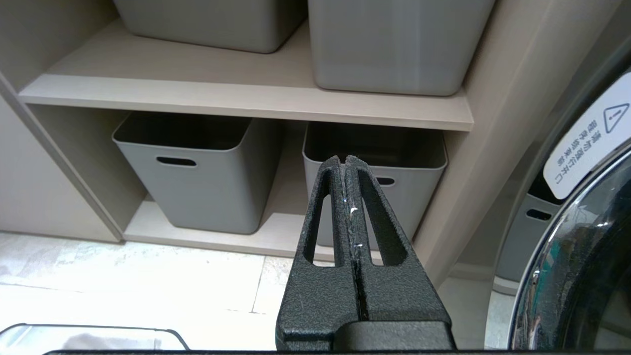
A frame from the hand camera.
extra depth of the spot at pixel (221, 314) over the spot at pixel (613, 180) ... 51.8 cm.
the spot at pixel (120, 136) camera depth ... 63.3 cm.
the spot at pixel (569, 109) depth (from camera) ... 27.1 cm.
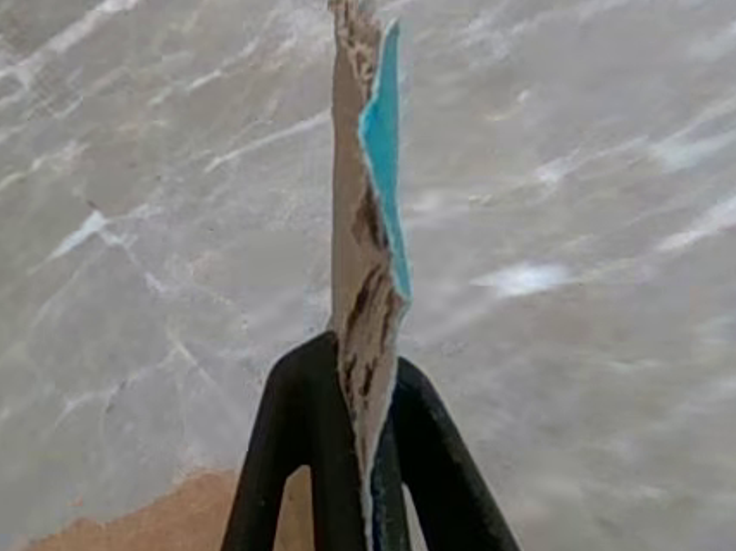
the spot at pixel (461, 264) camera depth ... 25.3 cm.
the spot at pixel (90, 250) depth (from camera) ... 28.0 cm.
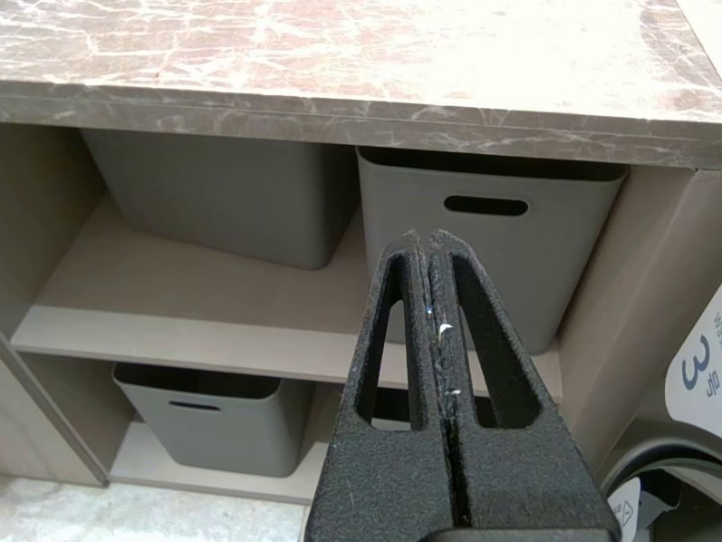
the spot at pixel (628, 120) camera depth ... 38.3 cm.
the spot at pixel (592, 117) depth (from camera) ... 38.5 cm.
